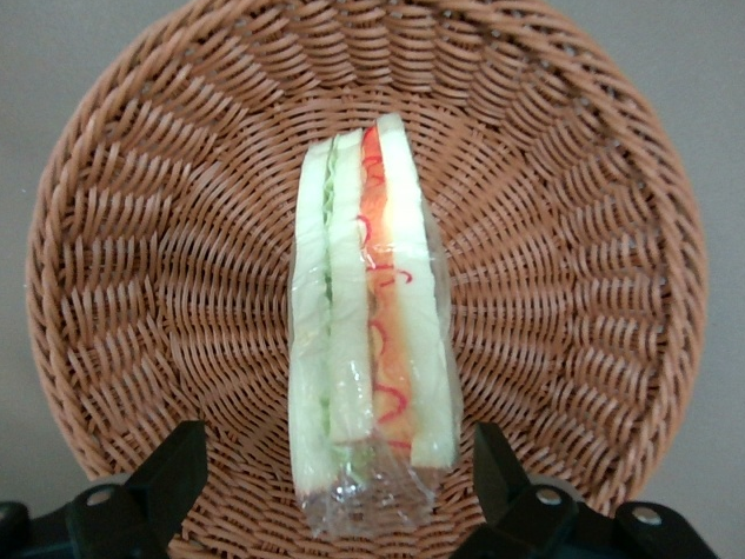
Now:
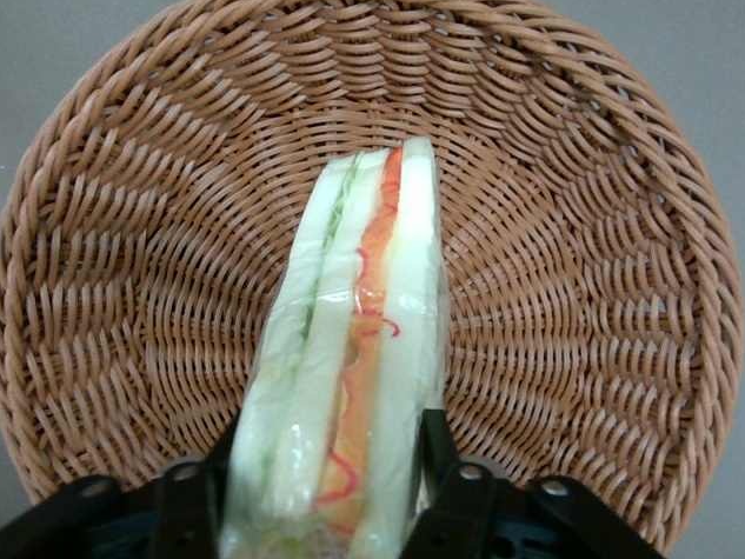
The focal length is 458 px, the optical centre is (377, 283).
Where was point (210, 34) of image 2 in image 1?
[188, 46]
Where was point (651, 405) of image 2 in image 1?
[632, 336]
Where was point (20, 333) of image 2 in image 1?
[60, 333]
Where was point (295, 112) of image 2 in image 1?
[276, 106]
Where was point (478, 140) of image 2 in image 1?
[447, 111]
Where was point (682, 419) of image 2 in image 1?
[659, 344]
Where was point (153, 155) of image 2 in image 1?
[154, 162]
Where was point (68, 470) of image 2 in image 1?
[116, 449]
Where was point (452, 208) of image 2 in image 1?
[430, 176]
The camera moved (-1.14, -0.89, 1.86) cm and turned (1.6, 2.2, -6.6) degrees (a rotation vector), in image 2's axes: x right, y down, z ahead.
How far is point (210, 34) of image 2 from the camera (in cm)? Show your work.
Match in image 1: (188, 46)
Lens distortion: small
Without the rotation = (188, 46) rotated by (-1.6, -2.2, 6.6) degrees = (198, 37)
Shift in x = 198 - 210 = -12 px
Pixels from centre = 198 - 377 = -179 px
Depth = (focal length × move right - pixels from centre × move ahead) / shift = (458 × (-1.14) - (-179) × 1.86) / (-12) = (-522.12 - (-332.94)) / (-12) = -189.18 / (-12) = 15.8 cm
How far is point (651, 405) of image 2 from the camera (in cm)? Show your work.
Match in image 1: (632, 336)
Lens distortion: small
Without the rotation = (632, 336) rotated by (-1.6, -2.2, 6.6) degrees = (602, 375)
Shift in x = 602 - 651 = -49 px
Pixels from centre = 602 - 377 = 225 px
Depth = (focal length × move right - pixels from centre × move ahead) / shift = (458 × (-1.14) - 225 × 1.86) / (-49) = (-522.12 - 418.5) / (-49) = -940.62 / (-49) = 19.2 cm
